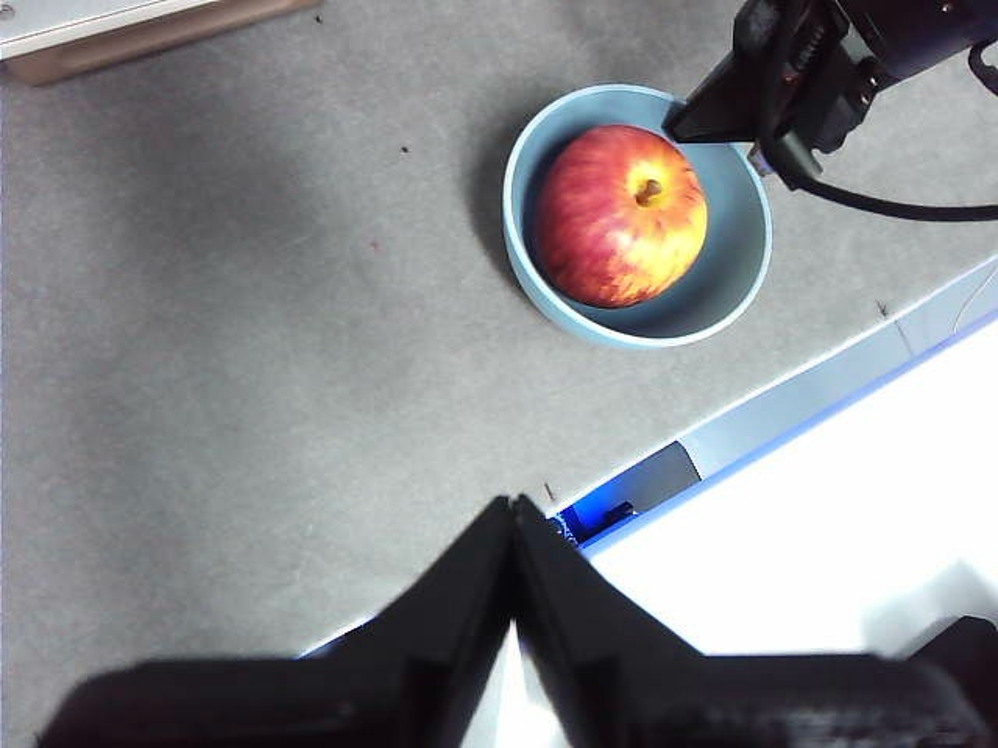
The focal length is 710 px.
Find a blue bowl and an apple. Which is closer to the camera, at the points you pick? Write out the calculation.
Blue bowl: at (722, 281), depth ≈ 31.4 cm
Apple: at (621, 203), depth ≈ 28.5 cm
Compare the depths: 28.5 < 31.4
Answer: apple
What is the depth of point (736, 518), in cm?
35.3
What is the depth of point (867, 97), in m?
0.28
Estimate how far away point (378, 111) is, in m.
0.34
